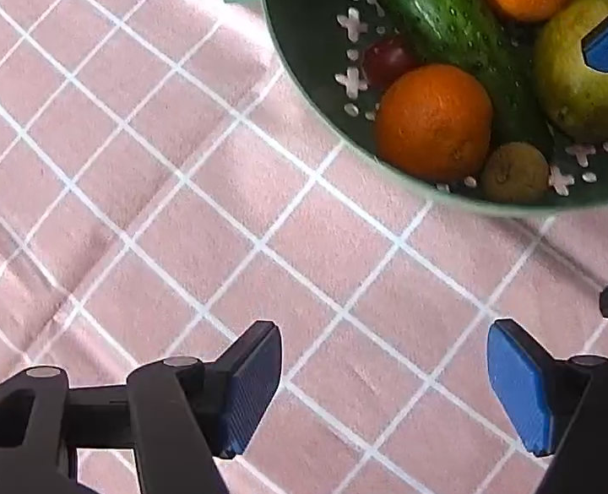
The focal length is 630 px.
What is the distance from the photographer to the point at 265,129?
0.938 feet

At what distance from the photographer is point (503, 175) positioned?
0.227 m

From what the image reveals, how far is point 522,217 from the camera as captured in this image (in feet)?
0.876

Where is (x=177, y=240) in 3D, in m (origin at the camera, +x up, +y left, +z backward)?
(0.002, 0.057, -0.282)

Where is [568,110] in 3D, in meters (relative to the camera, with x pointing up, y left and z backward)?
(0.054, -0.106, -0.234)

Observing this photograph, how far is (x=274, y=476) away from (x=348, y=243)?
4.17 inches

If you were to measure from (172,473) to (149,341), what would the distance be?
207 millimetres

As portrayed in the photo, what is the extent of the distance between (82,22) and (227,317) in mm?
179

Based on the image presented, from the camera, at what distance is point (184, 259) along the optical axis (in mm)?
280

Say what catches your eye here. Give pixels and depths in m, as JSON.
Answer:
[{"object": "pink checked cloth", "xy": [41, 93], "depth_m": 0.307}, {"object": "small red fruit", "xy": [387, 56], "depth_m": 0.261}, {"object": "yellow-green pear", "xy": [604, 90], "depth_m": 0.220}]

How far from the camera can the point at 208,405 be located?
0.113 m

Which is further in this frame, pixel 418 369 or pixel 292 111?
pixel 292 111

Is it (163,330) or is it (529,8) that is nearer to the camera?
(529,8)

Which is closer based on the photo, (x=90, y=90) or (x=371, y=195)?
(x=371, y=195)

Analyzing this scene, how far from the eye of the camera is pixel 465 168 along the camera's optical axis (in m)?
0.222

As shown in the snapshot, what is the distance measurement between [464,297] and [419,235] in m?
0.033

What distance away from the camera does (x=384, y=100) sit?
0.225 m

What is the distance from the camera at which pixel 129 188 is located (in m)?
0.287
